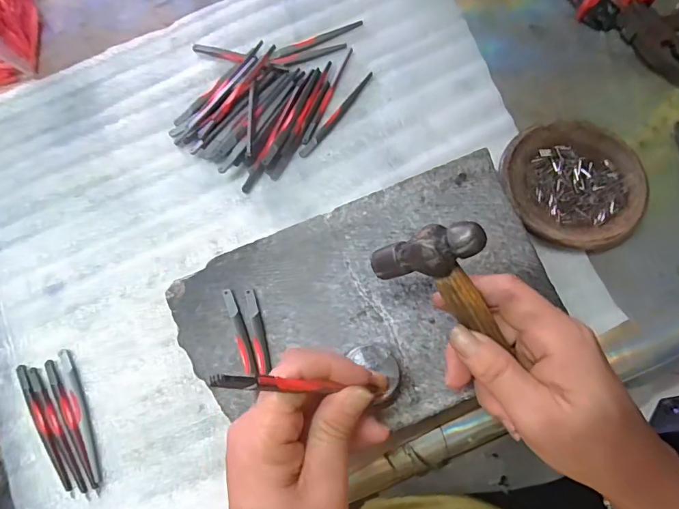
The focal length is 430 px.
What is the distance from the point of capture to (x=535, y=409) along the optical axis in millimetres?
208

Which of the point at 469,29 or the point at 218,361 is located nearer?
the point at 218,361

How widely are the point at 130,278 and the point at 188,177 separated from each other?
100 mm

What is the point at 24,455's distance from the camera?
324mm

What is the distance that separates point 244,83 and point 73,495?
0.353 metres

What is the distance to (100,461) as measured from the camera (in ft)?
1.056

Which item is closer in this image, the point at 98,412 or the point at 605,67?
the point at 98,412

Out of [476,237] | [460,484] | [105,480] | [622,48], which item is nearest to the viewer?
[476,237]

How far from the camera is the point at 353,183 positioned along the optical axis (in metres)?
0.367

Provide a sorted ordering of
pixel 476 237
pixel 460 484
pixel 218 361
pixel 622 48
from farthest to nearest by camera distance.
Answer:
1. pixel 622 48
2. pixel 460 484
3. pixel 218 361
4. pixel 476 237

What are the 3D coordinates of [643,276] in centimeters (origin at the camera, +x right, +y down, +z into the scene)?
(24.7, 1.8, 34.7)

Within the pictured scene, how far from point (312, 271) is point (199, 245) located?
123 millimetres

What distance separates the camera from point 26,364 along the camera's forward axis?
339mm

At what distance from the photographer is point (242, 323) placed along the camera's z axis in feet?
0.932

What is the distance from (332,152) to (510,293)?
0.214 meters

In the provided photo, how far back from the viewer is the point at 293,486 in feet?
0.639

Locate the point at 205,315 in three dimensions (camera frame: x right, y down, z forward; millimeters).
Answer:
(-91, 41, 289)

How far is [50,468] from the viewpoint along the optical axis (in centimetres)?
32.2

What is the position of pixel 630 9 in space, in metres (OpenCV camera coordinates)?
(0.268, -0.226, 0.395)

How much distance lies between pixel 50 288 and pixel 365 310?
266 mm

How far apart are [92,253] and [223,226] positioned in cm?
11.2

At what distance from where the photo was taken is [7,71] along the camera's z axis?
0.409 metres

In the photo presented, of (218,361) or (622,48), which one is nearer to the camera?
(218,361)
